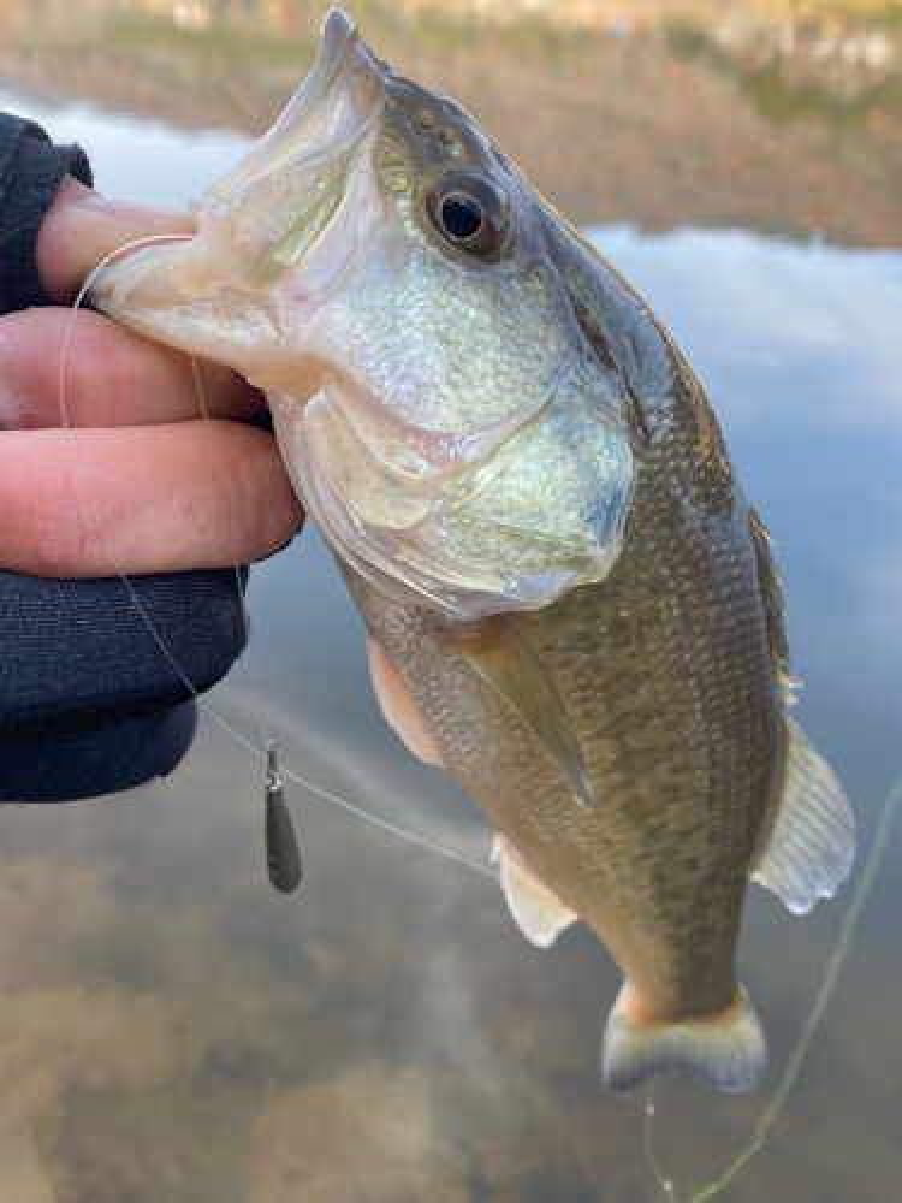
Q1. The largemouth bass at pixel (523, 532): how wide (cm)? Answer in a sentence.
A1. The width of the largemouth bass at pixel (523, 532) is 6.8 cm.

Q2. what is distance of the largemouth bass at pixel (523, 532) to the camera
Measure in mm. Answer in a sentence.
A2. The estimated depth of the largemouth bass at pixel (523, 532) from the camera is 174 mm.

